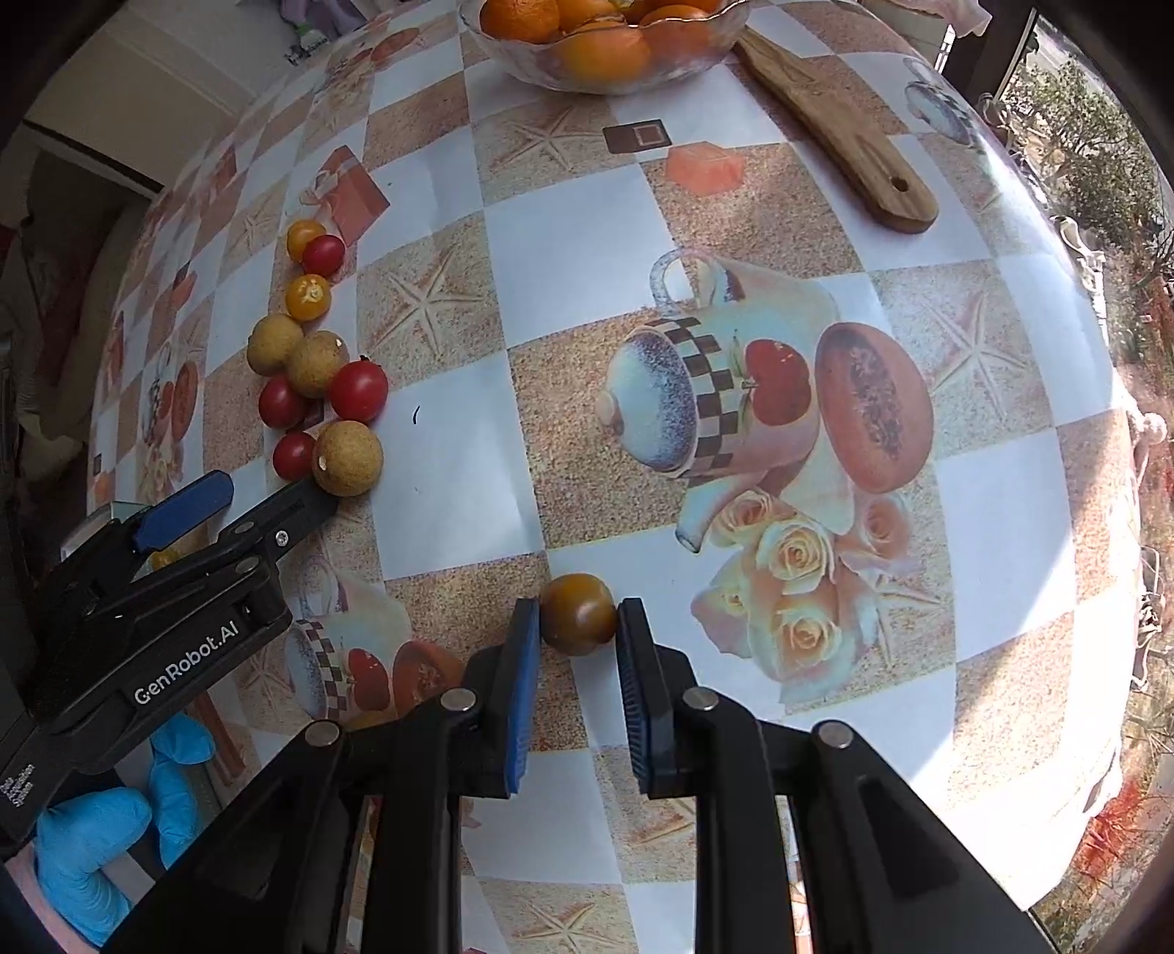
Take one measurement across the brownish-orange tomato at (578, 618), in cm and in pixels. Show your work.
Physical size ≈ 2.3 cm
Edge pixels: (573, 573), (582, 655)
Size in the image = √((582 - 573)² + (655 - 573)²) = 82 px
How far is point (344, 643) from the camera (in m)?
0.15
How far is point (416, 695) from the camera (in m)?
0.15
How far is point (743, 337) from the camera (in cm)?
12.4
